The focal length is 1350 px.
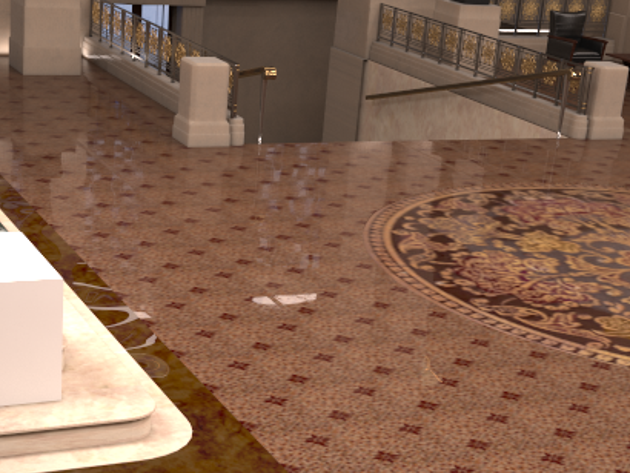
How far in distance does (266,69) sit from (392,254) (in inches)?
141

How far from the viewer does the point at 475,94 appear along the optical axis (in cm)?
1729

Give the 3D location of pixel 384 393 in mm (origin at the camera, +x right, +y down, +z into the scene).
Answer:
(405, 914, 7803)

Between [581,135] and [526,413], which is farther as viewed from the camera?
[581,135]

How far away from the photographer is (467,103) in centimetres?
1741

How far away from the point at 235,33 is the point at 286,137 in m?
2.42

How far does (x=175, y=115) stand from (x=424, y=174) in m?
2.57

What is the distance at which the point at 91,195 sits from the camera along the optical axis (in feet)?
37.3

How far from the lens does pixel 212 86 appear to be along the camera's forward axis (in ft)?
43.9

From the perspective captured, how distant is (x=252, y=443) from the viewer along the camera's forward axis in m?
7.00

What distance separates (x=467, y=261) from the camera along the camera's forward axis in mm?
10534

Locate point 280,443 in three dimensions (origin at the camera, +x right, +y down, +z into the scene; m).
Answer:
(-0.18, 1.08, 7.03)

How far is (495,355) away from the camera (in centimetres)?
858

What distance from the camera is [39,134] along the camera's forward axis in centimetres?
1338

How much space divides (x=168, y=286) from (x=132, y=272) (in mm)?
362

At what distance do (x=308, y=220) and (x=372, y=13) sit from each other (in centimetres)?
891

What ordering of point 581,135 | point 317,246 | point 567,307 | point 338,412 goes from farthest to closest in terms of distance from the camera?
point 581,135
point 317,246
point 567,307
point 338,412

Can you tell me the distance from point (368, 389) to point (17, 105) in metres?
7.93

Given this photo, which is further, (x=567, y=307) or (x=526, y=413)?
(x=567, y=307)

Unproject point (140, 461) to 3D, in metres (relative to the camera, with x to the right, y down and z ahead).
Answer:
(-0.87, 1.12, 6.67)

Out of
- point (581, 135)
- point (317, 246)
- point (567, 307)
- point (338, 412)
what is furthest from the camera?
point (581, 135)

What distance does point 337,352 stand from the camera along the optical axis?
8382 mm
